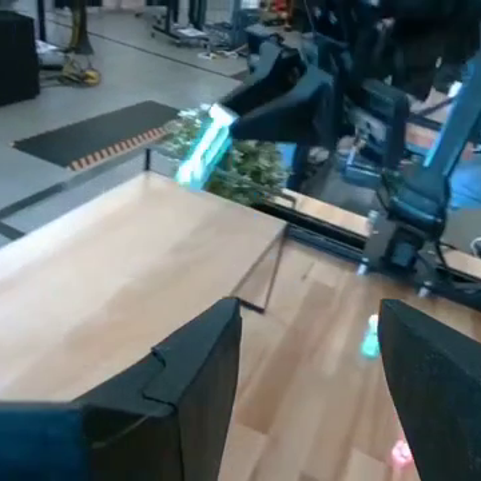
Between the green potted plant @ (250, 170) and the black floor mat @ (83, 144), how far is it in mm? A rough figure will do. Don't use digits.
two thousand five hundred eighty-five millimetres
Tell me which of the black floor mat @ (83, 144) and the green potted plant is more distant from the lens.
the black floor mat
